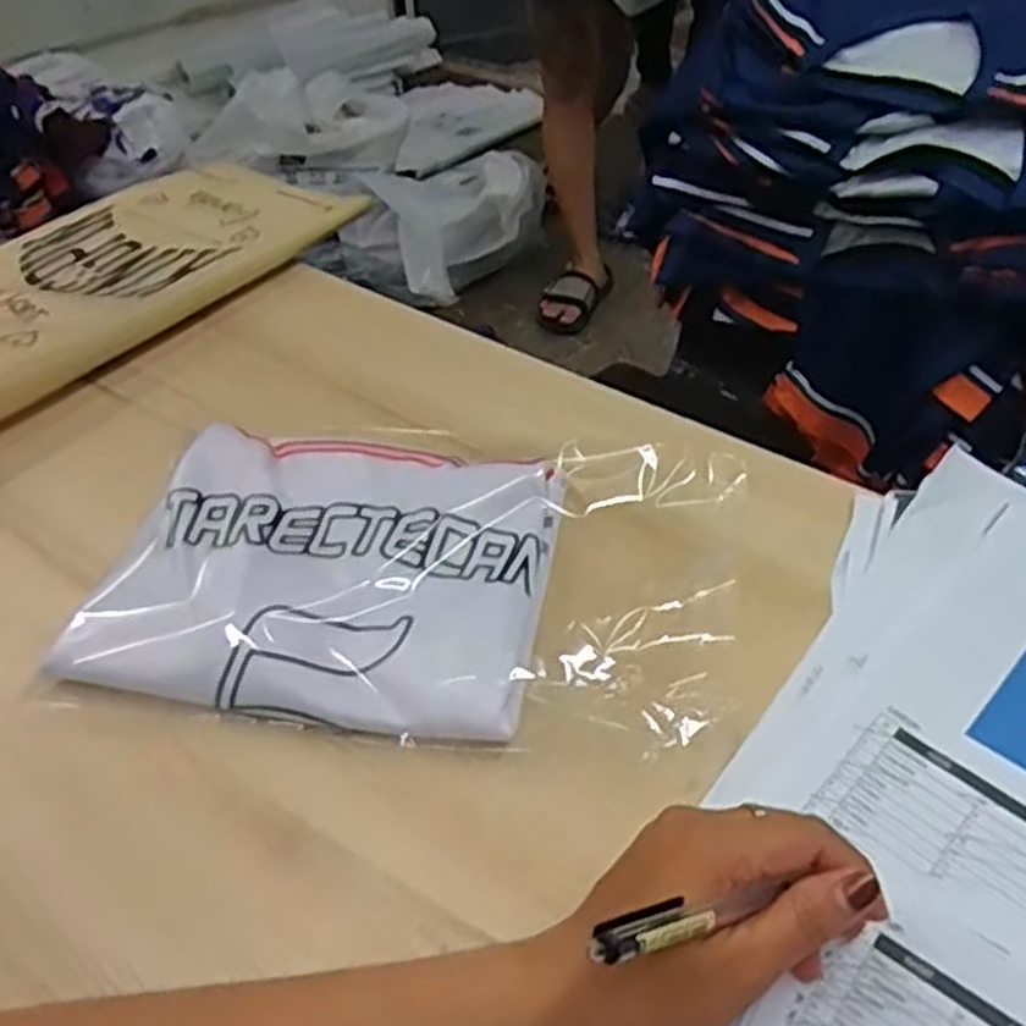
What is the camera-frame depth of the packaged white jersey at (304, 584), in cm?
50.2
